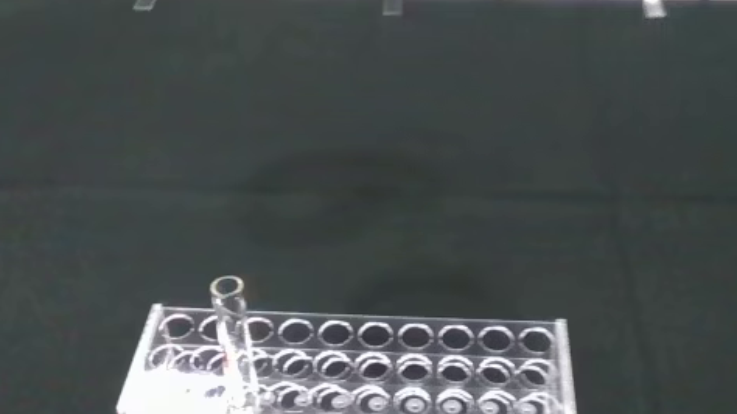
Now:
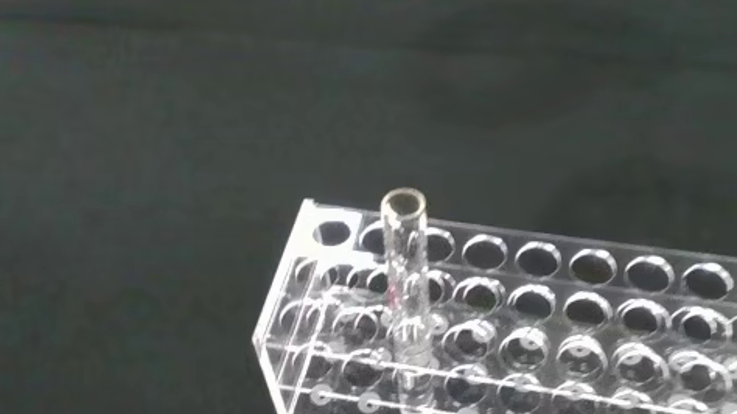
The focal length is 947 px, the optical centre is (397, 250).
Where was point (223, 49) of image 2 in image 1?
[76, 202]
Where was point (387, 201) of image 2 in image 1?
[214, 286]
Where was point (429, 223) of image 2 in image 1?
[251, 310]
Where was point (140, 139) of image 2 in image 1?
[8, 278]
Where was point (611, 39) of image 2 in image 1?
[393, 177]
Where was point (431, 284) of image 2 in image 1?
[258, 359]
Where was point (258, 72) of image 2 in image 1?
[108, 218]
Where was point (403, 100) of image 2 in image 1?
[231, 232]
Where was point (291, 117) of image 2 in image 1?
[138, 251]
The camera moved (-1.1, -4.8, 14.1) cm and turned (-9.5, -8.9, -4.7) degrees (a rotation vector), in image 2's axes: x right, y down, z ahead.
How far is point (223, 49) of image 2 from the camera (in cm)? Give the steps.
In image 1: (76, 202)
Lens distortion: small
Corrected for the turn = (76, 202) rotated by (9.5, 8.9, 4.7) degrees = (239, 27)
Disparity in y = 27 - 49 = -22 px
Pixels from centre = 27 - 250 = -223 px
Depth = (focal length × move down - pixels from centre × move ahead) / disparity = (947 × (-4.8) - (-223) × 14.1) / (-22) = (-4545.6 - (-3144.3)) / (-22) = -1401.3 / (-22) = 63.7 cm
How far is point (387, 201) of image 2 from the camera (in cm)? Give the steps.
In image 1: (214, 286)
Lens distortion: small
Corrected for the turn = (214, 286) rotated by (9.5, 8.9, 4.7) degrees = (367, 120)
Disparity in y = 120 - 201 = -81 px
Pixels from centre = 120 - 250 = -130 px
Depth = (focal length × move down - pixels from centre × move ahead) / disparity = (947 × (-4.8) - (-130) × 14.1) / (-81) = (-4545.6 - (-1833)) / (-81) = -2712.6 / (-81) = 33.5 cm
